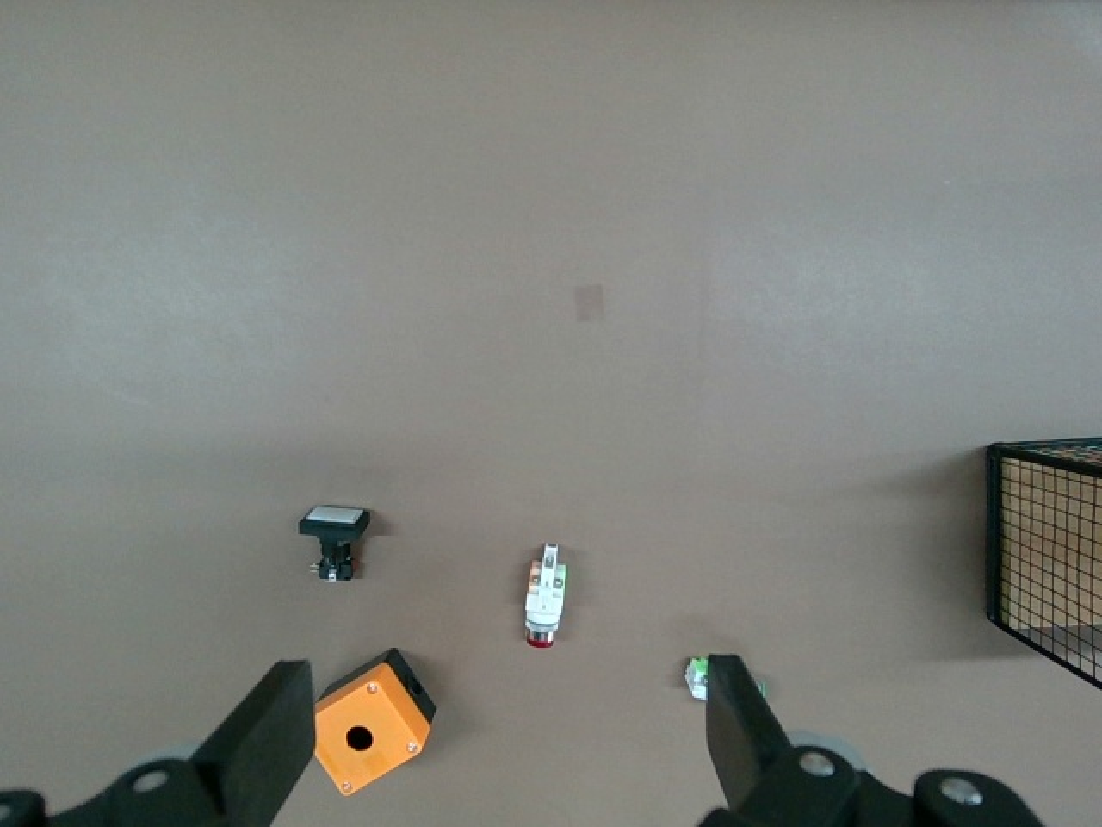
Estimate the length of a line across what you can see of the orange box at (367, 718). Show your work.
Actual size ≈ 8.1 cm
Opposite edges: (343, 679), (397, 766)
Size in the image = √((397 − 343)² + (766 − 679)²) = 102 px
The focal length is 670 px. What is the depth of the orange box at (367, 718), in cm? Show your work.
Distance = focal length × actual size ÷ size in the image = 670 × 8.1 ÷ 102 = 53.2 cm
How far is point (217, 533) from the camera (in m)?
0.581
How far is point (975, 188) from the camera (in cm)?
54.3
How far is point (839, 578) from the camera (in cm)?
57.8
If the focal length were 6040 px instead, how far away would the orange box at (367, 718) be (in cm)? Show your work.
Distance = focal length × actual size ÷ size in the image = 6040 × 8.1 ÷ 102 = 479.6 cm
